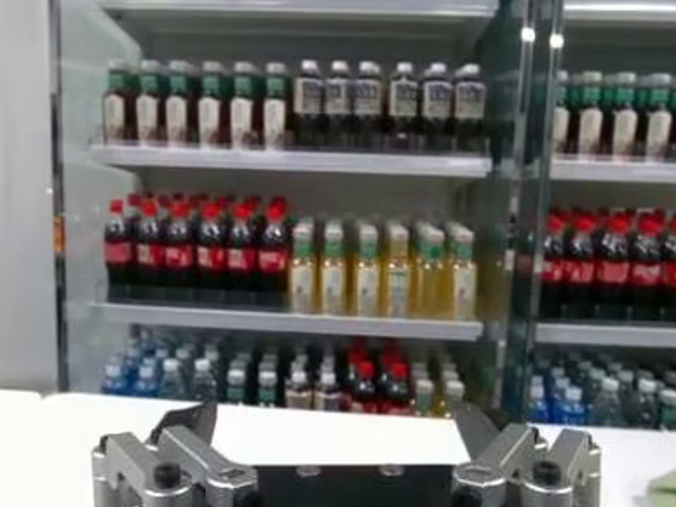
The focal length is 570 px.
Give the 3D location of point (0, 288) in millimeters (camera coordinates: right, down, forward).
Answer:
(-952, 98, 1556)

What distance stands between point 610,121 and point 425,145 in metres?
0.38

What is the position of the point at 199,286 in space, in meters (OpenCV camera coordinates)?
(-0.298, 0.071, 1.214)

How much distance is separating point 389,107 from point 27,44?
0.99 m

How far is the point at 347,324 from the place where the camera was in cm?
117.7

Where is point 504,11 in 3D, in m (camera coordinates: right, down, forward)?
(0.332, -0.484, 1.174)

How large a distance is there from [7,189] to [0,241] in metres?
0.15

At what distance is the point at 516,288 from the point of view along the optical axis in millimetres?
1148

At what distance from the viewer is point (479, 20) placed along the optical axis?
47.96 inches

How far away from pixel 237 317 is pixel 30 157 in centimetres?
80.9

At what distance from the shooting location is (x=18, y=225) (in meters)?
1.53

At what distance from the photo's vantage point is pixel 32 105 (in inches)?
58.61

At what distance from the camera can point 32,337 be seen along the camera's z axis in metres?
1.58

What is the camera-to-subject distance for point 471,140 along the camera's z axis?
4.051 ft

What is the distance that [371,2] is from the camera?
117.2 cm

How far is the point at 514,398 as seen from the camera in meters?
1.14

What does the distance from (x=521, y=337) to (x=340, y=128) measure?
559mm

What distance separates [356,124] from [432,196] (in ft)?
0.91
